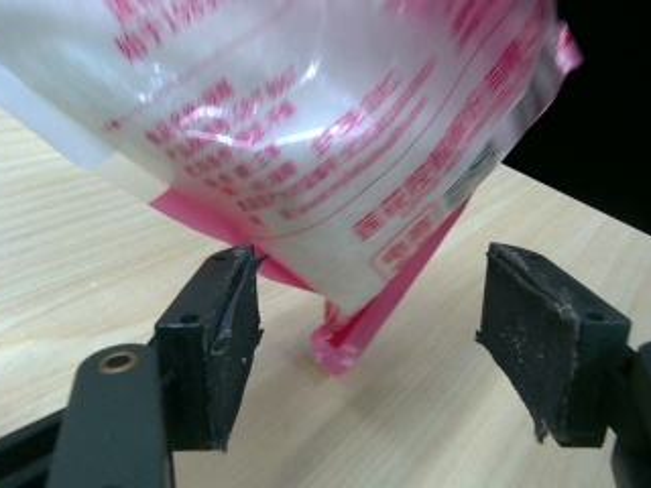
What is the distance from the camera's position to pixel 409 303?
0.208m

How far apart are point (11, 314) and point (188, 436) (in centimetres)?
12.5

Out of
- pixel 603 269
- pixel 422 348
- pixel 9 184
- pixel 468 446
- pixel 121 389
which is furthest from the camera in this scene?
pixel 603 269

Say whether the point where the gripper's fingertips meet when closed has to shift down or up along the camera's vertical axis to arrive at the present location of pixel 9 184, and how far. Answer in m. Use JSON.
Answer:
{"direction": "up", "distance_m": 0.037}

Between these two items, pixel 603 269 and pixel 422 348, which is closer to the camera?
pixel 422 348

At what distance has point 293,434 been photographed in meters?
0.144

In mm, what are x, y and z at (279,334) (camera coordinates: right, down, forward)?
(-18, 36, 177)

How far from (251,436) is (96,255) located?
0.352 ft

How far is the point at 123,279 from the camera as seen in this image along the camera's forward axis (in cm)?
18.5

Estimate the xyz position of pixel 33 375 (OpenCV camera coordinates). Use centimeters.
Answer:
(-9.4, 4.2, 14.4)

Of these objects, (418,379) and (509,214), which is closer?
(418,379)

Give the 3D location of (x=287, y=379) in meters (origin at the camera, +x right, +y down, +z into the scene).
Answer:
(-0.014, 0.049, 0.161)

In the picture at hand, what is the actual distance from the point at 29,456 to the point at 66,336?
0.352 ft

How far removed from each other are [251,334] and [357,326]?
5.1cm

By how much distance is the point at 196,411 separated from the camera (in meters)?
0.073

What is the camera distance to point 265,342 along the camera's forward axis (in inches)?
6.80

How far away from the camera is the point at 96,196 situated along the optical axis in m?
0.227

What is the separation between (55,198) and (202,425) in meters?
0.192

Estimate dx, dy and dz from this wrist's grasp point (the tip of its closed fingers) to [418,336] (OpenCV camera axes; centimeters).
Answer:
(2.8, 3.3, 7.9)

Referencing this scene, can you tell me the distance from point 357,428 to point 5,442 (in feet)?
0.363

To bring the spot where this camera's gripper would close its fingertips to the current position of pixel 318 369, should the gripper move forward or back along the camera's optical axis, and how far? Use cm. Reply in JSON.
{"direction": "forward", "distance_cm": 5.4}

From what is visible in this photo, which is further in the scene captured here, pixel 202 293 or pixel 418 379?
pixel 418 379

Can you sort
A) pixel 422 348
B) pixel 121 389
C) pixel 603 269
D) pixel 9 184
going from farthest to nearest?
pixel 603 269 > pixel 9 184 > pixel 422 348 > pixel 121 389

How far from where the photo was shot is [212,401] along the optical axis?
0.073m

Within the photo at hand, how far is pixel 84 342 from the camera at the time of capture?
0.157 meters

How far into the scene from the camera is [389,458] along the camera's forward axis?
144 millimetres

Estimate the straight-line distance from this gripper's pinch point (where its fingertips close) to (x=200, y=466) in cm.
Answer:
7.9
